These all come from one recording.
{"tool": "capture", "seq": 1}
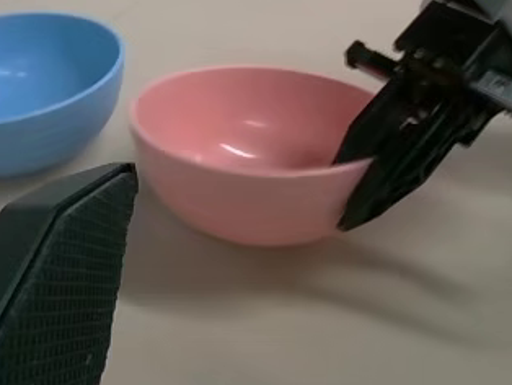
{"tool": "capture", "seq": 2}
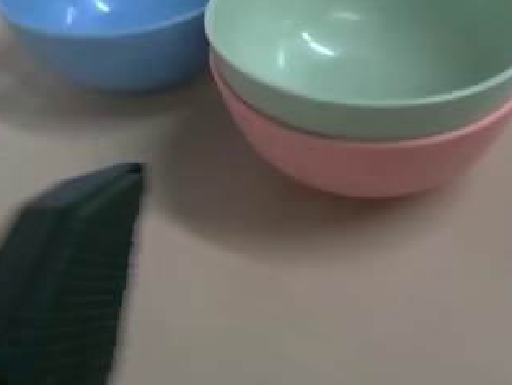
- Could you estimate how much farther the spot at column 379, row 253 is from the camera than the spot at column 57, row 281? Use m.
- roughly 0.189m
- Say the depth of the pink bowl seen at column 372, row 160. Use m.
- roughly 0.240m
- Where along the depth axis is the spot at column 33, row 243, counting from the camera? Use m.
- roughly 0.073m
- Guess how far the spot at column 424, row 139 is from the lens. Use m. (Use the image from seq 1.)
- roughly 0.283m
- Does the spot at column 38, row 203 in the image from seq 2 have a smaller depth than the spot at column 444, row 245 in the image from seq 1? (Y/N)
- Y
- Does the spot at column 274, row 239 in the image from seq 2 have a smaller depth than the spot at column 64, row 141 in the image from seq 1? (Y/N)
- Y
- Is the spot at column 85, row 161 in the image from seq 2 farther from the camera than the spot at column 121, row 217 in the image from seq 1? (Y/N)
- Y
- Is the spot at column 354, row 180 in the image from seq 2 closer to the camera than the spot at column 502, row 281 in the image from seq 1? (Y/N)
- Y
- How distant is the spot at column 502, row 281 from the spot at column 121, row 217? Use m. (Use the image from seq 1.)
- roughly 0.242m
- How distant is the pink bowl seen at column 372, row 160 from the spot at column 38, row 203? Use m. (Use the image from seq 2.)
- roughly 0.176m
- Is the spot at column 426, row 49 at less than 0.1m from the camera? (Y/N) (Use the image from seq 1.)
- N
